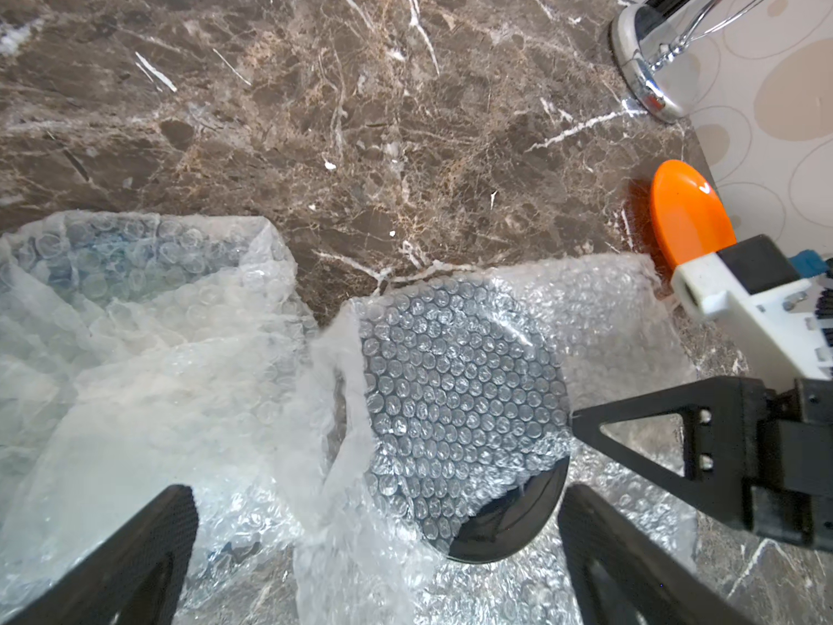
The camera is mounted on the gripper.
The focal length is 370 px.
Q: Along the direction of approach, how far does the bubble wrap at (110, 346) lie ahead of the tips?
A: 5.3 cm
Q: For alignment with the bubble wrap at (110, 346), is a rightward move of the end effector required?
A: no
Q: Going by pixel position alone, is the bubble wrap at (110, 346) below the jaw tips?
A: no
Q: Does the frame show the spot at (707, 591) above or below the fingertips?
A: below
